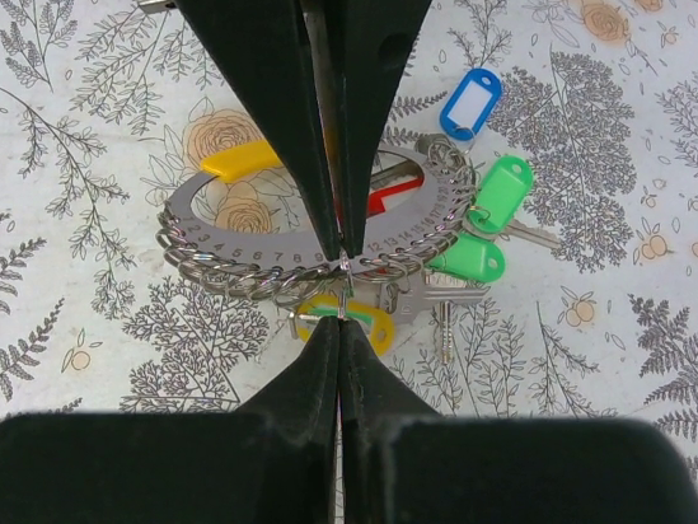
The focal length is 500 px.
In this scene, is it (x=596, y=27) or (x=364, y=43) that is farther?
(x=596, y=27)

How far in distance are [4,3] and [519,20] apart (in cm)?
27.3

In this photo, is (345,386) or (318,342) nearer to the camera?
(345,386)

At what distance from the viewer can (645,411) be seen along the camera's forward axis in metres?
0.23

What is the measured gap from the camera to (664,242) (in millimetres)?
264

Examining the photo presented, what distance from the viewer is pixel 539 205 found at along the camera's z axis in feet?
0.85

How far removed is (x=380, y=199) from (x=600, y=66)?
16.9cm

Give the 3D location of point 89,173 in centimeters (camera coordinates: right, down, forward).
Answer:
(-11.9, -4.0, 22.6)

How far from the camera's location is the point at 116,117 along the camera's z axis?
235mm

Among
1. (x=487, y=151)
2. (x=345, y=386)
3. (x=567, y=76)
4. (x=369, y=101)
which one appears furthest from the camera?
(x=567, y=76)

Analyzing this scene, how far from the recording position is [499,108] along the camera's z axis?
0.891ft

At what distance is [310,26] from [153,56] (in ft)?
0.58

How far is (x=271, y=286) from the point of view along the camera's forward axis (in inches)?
6.72

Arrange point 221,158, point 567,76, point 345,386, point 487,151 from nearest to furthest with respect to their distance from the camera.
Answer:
1. point 345,386
2. point 221,158
3. point 487,151
4. point 567,76

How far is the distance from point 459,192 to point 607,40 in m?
0.17

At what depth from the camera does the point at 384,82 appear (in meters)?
0.11

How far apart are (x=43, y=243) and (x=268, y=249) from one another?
0.11m

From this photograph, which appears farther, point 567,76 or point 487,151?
point 567,76

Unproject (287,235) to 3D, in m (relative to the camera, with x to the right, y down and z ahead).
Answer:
(-0.022, -0.009, 0.181)

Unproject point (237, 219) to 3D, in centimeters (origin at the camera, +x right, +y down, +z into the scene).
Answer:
(-5.2, -2.0, 23.1)

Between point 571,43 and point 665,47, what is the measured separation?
63 millimetres

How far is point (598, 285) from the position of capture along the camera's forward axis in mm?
250

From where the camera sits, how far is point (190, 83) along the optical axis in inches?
9.70
